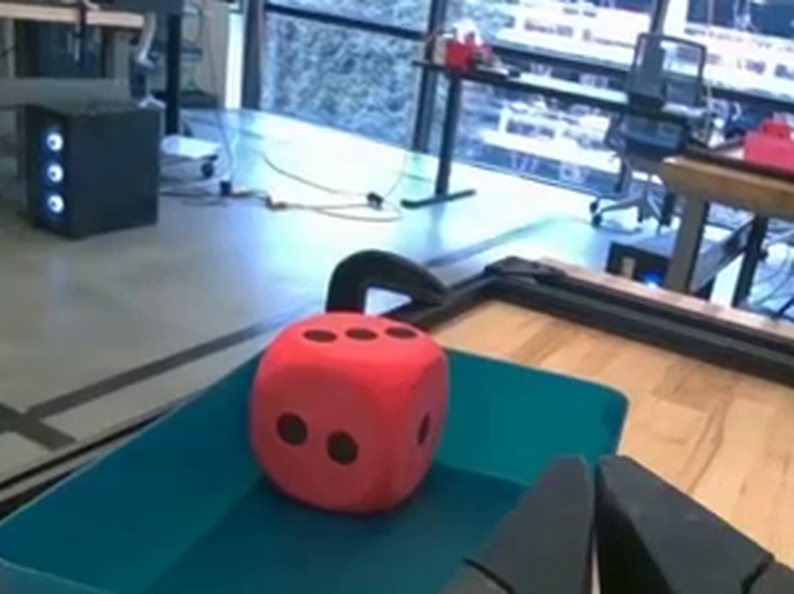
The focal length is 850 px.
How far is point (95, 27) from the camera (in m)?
3.396
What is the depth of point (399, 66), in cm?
476.1
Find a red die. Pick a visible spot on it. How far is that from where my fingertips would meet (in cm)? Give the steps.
Where the fingertips would meet: pixel (600, 488), depth ≈ 11.0 cm
Red die: pixel (349, 375), depth ≈ 39.6 cm
Forward = object depth − fingertip depth = 39.6 − 11.0 = 28.6 cm
Right of the fingertips ≈ -9.0 cm
Down from the fingertips ≈ -0.3 cm
Distance = √(forward² + right² + down²) = √(28.6² + (-9.0)² + (-0.3)²) = 30.0 cm
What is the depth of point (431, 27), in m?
4.653
